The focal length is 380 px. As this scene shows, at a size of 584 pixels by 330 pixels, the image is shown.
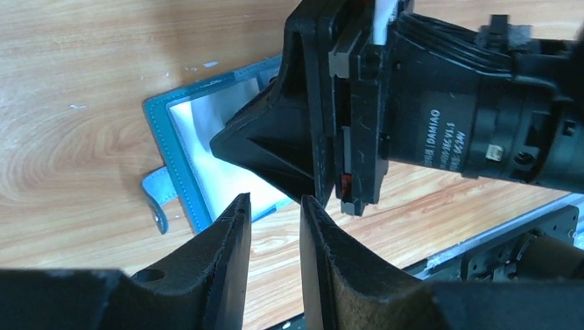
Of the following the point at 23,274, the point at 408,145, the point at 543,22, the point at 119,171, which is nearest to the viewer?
the point at 23,274

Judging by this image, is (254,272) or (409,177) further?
(409,177)

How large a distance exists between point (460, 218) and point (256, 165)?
0.267 m

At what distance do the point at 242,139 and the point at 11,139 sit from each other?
12.1cm

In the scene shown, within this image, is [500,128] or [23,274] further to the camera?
[500,128]

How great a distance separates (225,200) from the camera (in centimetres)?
25.7

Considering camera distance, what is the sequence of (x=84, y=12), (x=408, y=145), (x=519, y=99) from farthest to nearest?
(x=84, y=12) > (x=408, y=145) > (x=519, y=99)

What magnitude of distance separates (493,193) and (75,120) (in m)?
0.391

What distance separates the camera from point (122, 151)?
219 millimetres

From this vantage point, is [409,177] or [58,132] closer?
[58,132]

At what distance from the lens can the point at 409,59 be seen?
14.3 centimetres

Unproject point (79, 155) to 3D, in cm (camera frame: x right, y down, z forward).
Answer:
(-12.0, -0.5, 20.8)

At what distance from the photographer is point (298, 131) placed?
0.180m

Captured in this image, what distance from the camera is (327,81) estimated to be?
136 mm

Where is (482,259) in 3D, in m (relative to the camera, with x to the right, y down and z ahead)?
(0.203, 0.101, 0.411)

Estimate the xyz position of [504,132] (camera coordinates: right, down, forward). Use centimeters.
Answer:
(7.5, -1.1, 13.5)

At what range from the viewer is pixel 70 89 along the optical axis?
197 mm

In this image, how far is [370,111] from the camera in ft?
0.444

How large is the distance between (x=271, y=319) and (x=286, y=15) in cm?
23.2

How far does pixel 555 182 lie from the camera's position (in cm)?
13.6

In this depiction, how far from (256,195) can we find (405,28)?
0.161m

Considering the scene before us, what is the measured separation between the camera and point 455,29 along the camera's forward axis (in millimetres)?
148

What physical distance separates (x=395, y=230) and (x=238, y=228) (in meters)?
0.269
